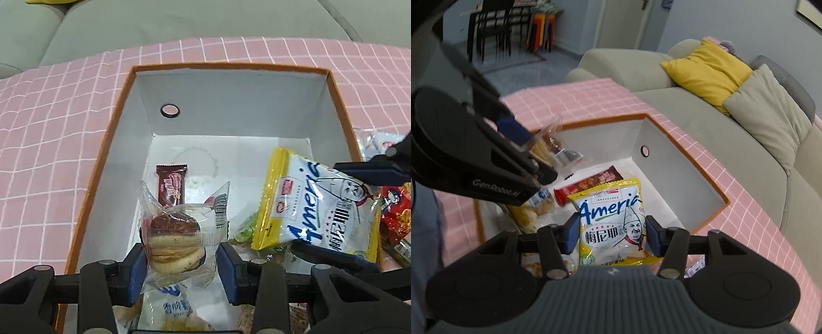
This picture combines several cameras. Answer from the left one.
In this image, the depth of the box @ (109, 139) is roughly 23.7cm.
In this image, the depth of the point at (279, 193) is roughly 17.0cm.
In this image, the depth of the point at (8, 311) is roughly 5.6cm.
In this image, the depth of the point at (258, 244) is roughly 16.4cm.
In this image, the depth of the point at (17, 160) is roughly 37.0cm.
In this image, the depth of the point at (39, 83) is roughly 48.3cm.
